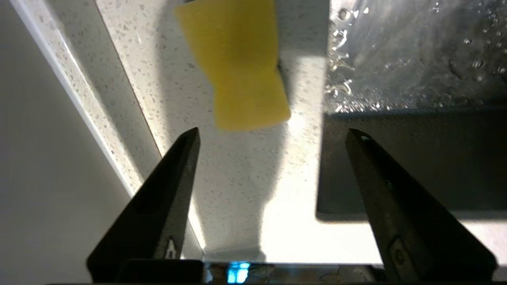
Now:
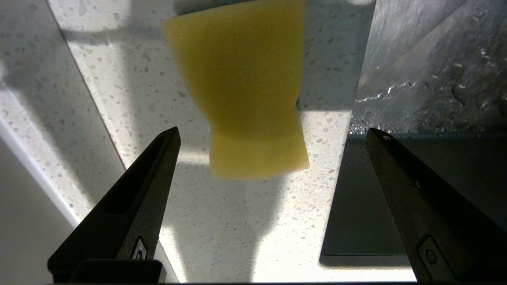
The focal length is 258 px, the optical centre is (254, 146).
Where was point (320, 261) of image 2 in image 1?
[316, 216]
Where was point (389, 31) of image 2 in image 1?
[381, 11]
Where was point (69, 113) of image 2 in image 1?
[110, 80]
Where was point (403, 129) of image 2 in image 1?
[401, 105]
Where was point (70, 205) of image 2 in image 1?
[112, 151]
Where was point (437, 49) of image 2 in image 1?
[429, 26]
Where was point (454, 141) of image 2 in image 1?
[452, 114]
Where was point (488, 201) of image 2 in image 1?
[479, 166]
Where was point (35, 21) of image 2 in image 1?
[88, 13]
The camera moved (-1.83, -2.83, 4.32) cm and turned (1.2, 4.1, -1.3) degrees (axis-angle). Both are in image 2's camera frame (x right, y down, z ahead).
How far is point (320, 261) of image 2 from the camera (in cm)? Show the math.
In image 1: (316, 216)
Lens distortion: small
Corrected for the turn = (316, 216) rotated by (-1.2, -4.1, 1.3) degrees = (295, 222)
Disparity in y = 222 - 261 = -39 px
Pixels from centre = 222 - 146 = 76 px
Depth = (focal length × move down - pixels from centre × move ahead) / disparity = (258 × (-2.83) - 76 × 4.32) / (-39) = (-730.14 - 328.32) / (-39) = -1058.46 / (-39) = 27.1 cm
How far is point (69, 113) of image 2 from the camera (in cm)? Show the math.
In image 1: (110, 80)
Lens distortion: small
Corrected for the turn = (110, 80) rotated by (-1.2, -4.1, 1.3) degrees = (87, 79)
Disparity in y = 79 - 113 = -34 px
Pixels from centre = 79 - 146 = -67 px
Depth = (focal length × move down - pixels from centre × move ahead) / disparity = (258 × (-2.83) - (-67) × 4.32) / (-34) = (-730.14 - (-289.44)) / (-34) = -440.7 / (-34) = 13.0 cm
